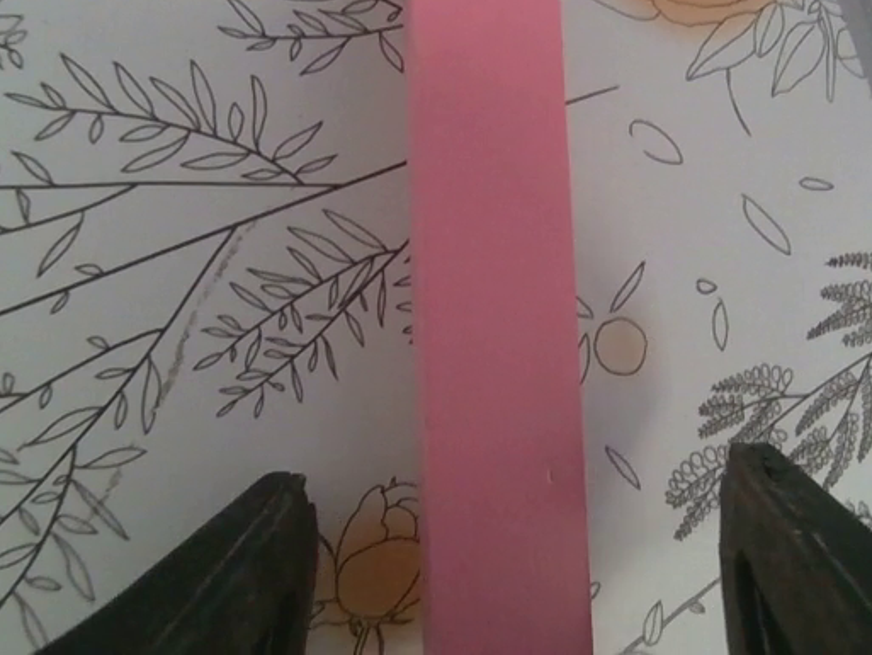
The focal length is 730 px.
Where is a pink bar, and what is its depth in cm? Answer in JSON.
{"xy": [507, 535], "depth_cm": 7.8}
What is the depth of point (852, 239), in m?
0.131
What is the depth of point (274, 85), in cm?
10.3
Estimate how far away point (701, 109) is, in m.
0.124
